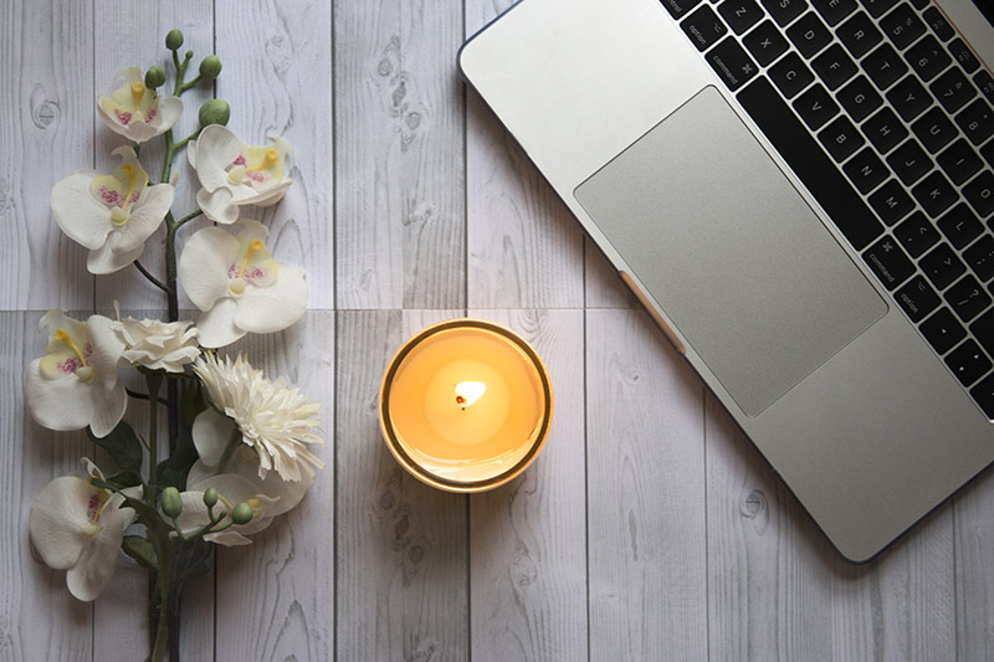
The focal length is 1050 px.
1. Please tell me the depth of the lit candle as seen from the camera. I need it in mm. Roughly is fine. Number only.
472
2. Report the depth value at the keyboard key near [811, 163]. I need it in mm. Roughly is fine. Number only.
477
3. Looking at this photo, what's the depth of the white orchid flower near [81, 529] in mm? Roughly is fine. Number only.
473
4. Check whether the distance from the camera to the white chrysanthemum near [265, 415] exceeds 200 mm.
Yep.
